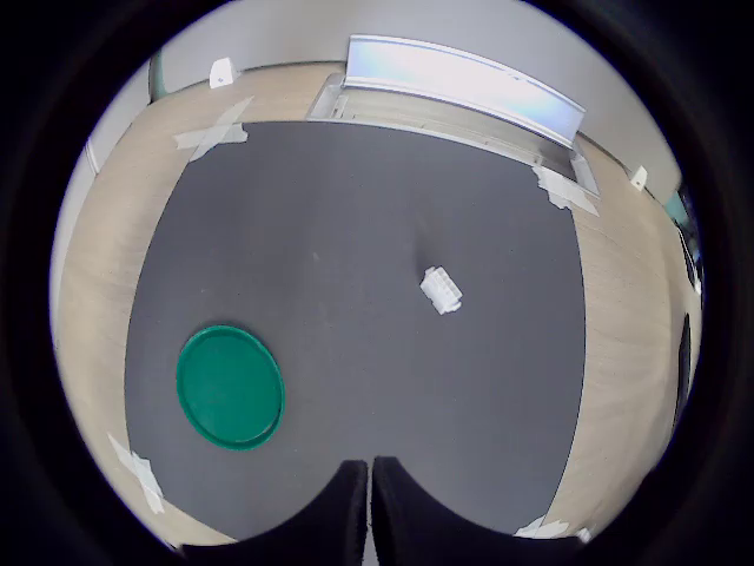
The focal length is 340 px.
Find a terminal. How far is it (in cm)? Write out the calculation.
Position in the image: (442, 289)
Opposite edges: (426, 270), (456, 310)
Size in the image = sqrt((456 - 426)^2 + (310 - 270)^2) = 50 px
Actual size: about 3.2 cm
Distance from the camera = focal length * actual size / size in the image = 340 * 3.2 / 50 = 21.8 cm
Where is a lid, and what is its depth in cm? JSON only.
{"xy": [230, 386], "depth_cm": 19.0}
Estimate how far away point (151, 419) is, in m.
0.17
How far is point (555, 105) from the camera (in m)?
0.27
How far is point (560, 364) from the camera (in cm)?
21.9
